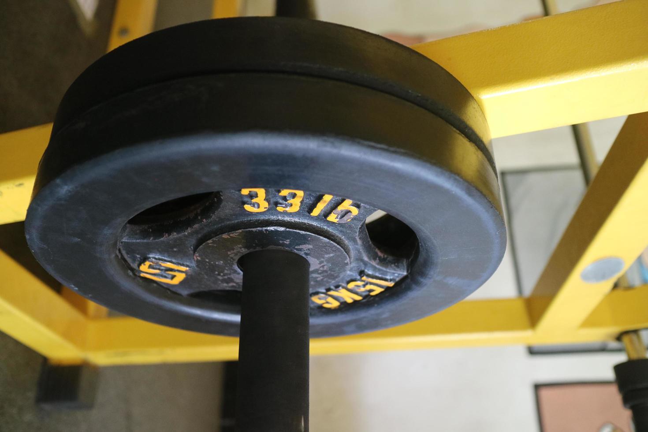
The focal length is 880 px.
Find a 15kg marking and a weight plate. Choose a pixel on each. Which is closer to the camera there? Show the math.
15kg marking: pixel (351, 292), depth ~ 79.9 cm
Weight plate: pixel (281, 147), depth ~ 56.5 cm
Depths: 56.5 < 79.9
Closer: weight plate
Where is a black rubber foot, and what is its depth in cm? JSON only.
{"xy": [67, 386], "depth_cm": 106.1}
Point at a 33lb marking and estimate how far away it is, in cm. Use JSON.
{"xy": [296, 205], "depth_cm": 67.2}
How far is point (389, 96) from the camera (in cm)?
59.3
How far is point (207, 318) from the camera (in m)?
0.823
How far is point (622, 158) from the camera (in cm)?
75.6
